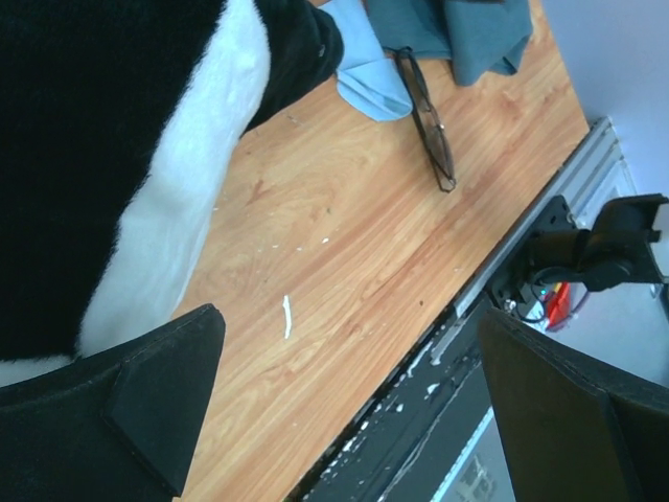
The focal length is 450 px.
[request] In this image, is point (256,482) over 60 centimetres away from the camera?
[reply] No.
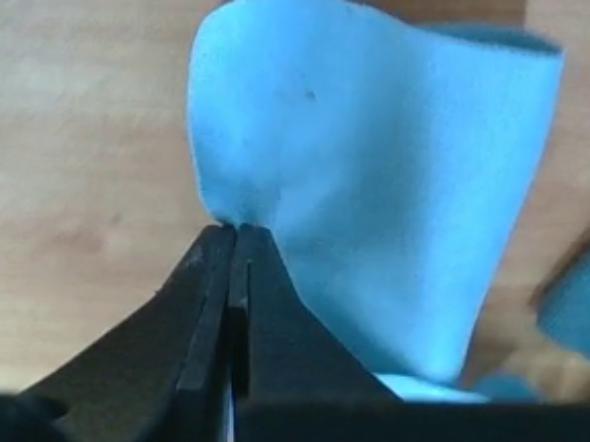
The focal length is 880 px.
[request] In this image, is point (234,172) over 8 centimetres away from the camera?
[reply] Yes.
